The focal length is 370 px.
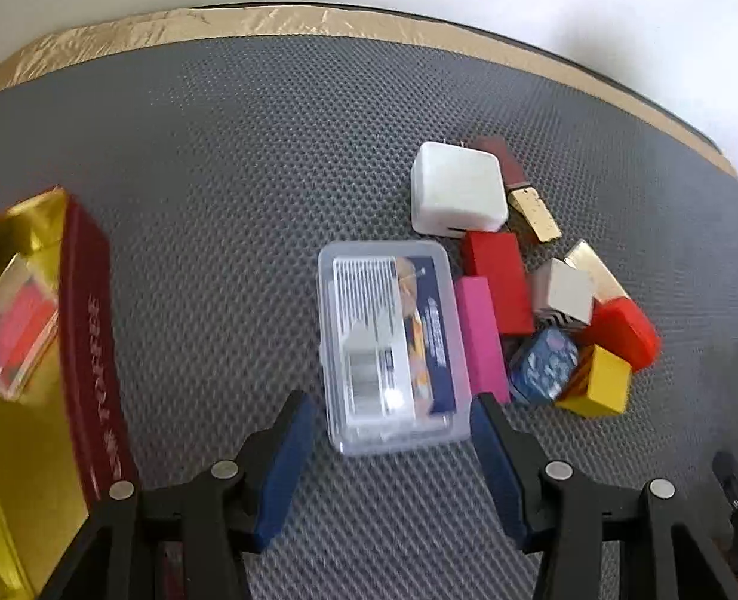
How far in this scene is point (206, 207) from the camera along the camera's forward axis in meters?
0.19

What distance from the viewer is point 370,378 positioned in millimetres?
136

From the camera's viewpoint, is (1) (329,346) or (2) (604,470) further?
(2) (604,470)

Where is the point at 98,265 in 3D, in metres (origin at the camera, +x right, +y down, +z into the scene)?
(-0.145, -0.018, 0.157)

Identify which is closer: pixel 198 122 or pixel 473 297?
pixel 473 297

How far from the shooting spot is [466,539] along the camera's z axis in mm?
154

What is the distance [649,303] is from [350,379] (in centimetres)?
23.6

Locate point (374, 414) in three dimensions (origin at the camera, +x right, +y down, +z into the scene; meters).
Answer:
(0.002, 0.043, 0.133)

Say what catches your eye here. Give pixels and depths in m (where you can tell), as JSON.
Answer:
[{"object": "open red-and-gold toffee tin", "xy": [93, 330], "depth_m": 0.141}, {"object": "clear plastic lidded case", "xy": [390, 345]}]

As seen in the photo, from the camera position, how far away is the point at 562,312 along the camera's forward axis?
16.6 cm

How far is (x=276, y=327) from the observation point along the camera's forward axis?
0.18m

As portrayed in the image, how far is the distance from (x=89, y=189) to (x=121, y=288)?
3.36 inches

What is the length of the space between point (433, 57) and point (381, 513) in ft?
1.10

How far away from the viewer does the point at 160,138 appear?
7.98 inches

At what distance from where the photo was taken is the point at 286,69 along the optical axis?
0.774 feet

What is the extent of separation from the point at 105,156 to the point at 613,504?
31.2 centimetres

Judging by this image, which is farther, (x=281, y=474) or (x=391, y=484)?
(x=391, y=484)

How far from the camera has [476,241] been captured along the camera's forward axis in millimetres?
184
